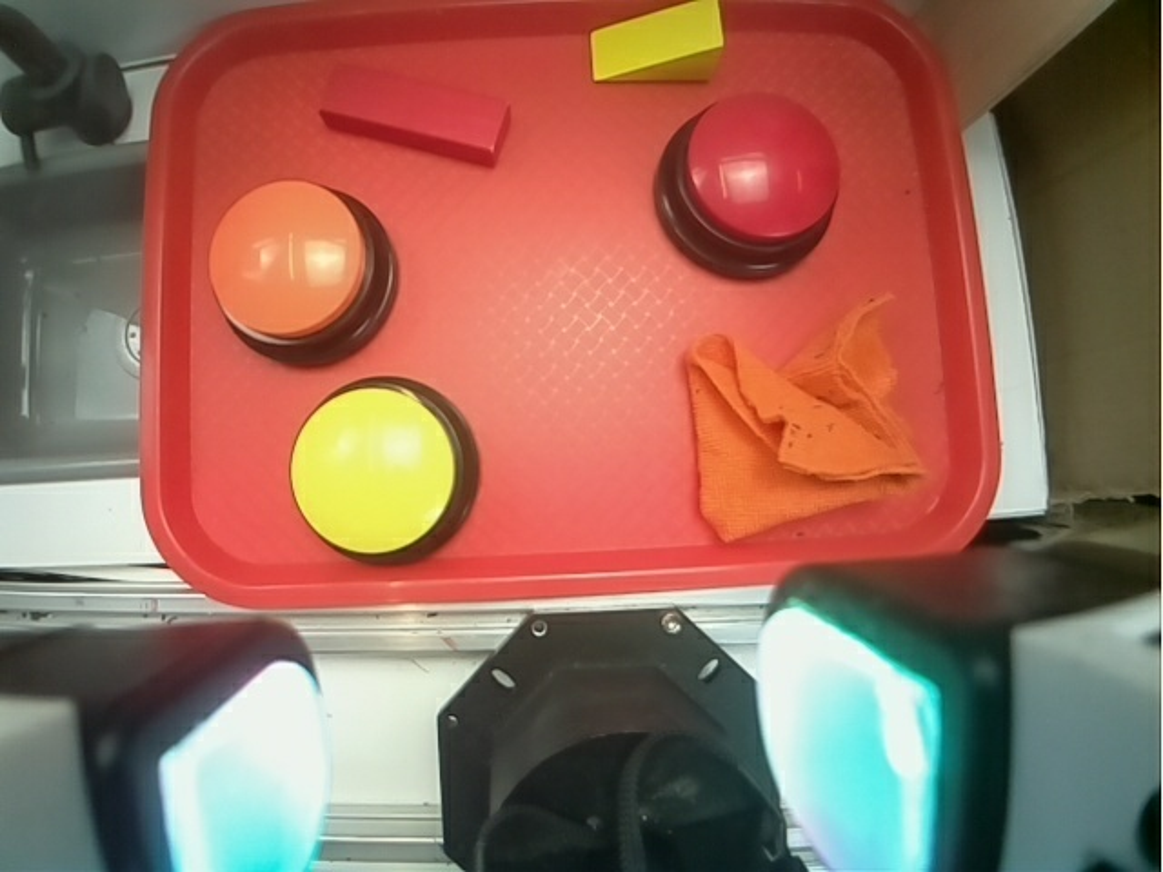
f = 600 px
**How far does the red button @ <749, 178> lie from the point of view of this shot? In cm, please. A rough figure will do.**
27 centimeters

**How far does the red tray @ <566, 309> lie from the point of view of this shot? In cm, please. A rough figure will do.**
30 centimeters

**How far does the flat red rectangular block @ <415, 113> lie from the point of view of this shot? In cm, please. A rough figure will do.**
30 centimeters

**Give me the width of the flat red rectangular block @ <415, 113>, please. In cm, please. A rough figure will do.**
3 centimeters

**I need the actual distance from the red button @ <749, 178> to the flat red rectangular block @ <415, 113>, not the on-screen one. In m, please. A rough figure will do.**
0.17 meters

